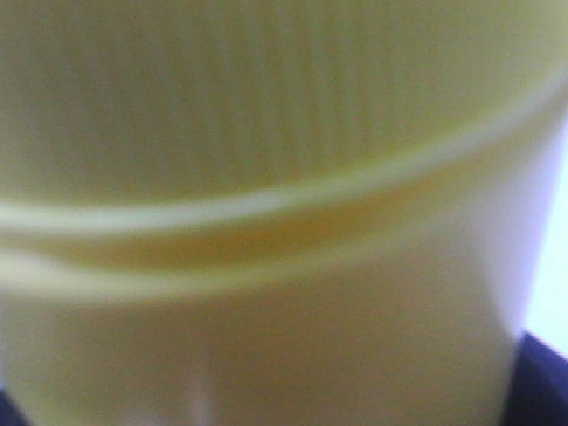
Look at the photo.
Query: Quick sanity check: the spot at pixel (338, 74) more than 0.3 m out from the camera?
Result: no
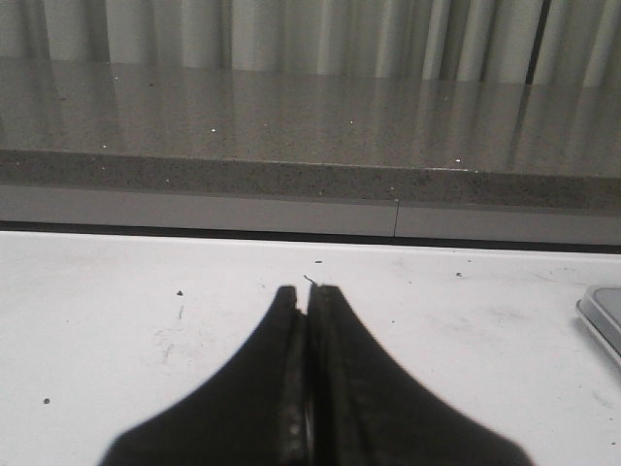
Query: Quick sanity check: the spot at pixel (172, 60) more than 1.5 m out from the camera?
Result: no
